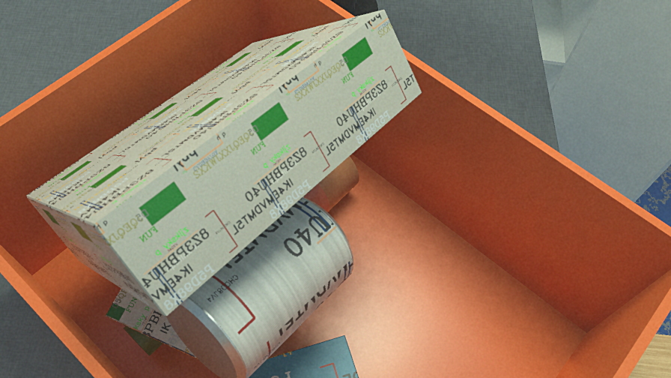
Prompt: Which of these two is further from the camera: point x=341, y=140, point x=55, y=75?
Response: Point x=55, y=75

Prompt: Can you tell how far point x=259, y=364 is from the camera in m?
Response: 0.37 m

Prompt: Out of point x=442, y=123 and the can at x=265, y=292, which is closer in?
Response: The can at x=265, y=292

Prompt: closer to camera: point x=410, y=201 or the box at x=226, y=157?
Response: The box at x=226, y=157

